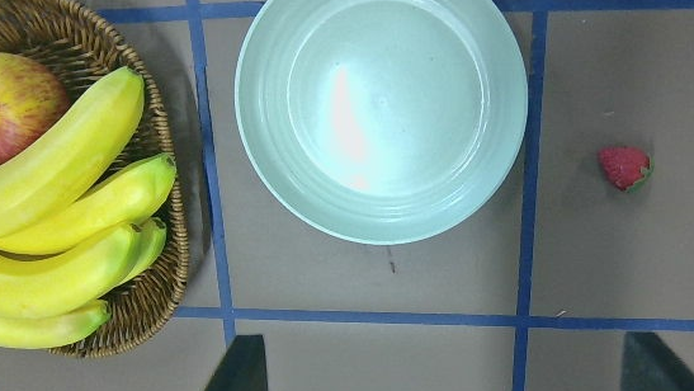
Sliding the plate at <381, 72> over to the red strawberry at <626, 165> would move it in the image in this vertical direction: down.
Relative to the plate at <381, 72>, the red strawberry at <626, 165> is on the right in the image.
